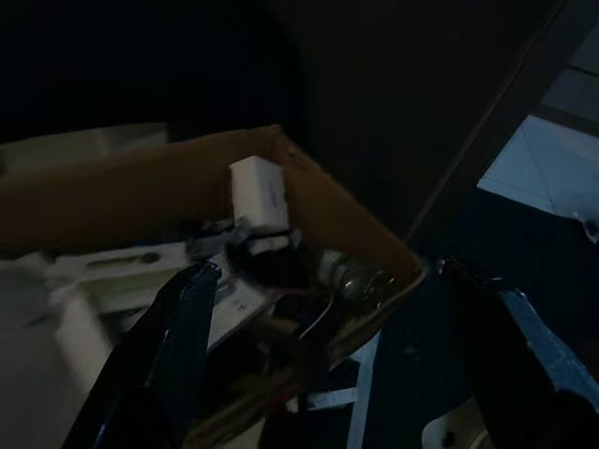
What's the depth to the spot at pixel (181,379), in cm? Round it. 8 cm
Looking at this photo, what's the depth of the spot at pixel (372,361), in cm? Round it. 89 cm
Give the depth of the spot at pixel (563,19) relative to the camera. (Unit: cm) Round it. 47 cm
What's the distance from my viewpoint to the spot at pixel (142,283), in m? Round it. 0.37 m
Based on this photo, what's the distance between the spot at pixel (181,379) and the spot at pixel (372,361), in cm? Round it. 88 cm
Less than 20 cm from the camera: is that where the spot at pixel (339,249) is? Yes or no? no
